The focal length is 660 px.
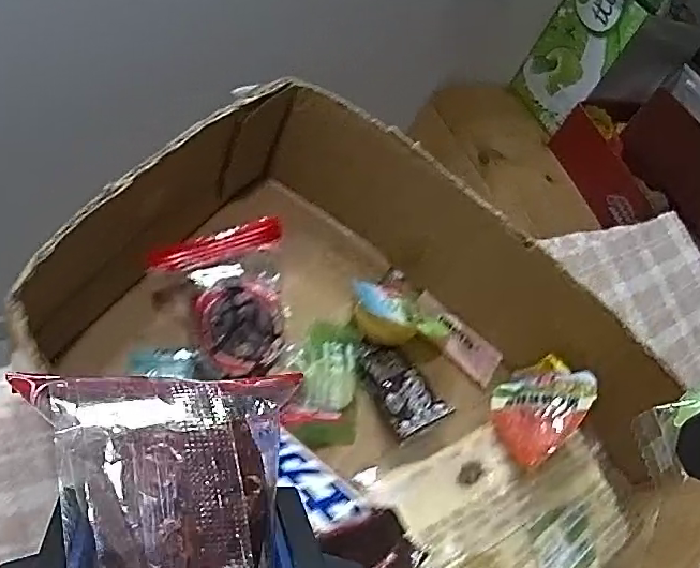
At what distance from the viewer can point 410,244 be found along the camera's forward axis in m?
0.295

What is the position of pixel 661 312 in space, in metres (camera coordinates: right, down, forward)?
(0.199, 0.014, 0.383)

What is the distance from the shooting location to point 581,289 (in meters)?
0.265

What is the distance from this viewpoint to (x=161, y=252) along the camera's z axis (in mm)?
232

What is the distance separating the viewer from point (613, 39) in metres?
0.752

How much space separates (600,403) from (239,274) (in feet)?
0.575

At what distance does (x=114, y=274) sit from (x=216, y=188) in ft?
0.208

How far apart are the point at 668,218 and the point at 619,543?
0.276 metres

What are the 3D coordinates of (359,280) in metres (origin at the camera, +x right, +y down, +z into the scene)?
(0.004, -0.002, 0.271)

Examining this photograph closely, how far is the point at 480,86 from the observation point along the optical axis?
2.919ft

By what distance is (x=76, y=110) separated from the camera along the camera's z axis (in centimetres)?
60.3

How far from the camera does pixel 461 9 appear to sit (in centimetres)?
73.8

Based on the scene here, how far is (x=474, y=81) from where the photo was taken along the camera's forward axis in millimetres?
877

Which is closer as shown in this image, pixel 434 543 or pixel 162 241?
pixel 434 543

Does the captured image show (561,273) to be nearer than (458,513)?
No

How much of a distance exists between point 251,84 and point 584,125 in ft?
1.401

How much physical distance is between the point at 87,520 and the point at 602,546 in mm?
211

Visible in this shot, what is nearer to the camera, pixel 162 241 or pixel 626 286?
pixel 162 241

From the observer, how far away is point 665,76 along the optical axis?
842mm

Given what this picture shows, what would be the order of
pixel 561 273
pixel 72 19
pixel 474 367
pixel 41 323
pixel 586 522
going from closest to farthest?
pixel 41 323, pixel 586 522, pixel 561 273, pixel 474 367, pixel 72 19

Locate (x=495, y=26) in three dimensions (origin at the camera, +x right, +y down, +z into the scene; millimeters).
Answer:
(201, -326, 792)

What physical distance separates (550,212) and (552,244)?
0.441 metres

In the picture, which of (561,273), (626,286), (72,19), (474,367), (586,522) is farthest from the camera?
(72,19)
